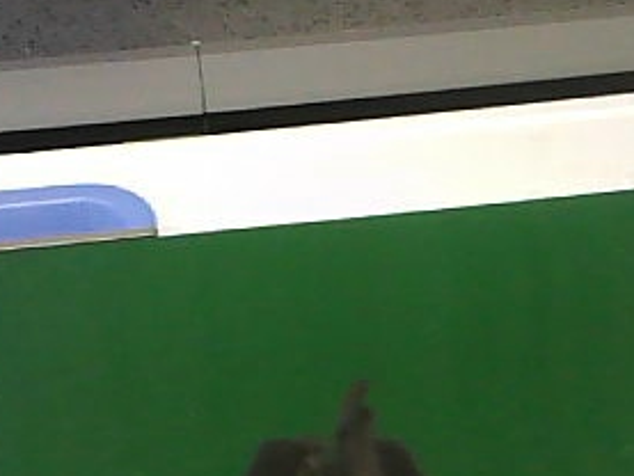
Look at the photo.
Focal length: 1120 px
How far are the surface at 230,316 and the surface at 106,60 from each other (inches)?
About 9.5in apart.
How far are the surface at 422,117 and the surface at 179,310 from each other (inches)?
About 10.4in apart.
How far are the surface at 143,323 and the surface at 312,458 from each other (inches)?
About 11.6in apart.
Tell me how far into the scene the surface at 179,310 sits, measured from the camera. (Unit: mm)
The depth is 406mm.
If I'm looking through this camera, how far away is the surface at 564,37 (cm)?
It's roughly 61.3cm from the lens.
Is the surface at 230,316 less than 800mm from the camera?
yes
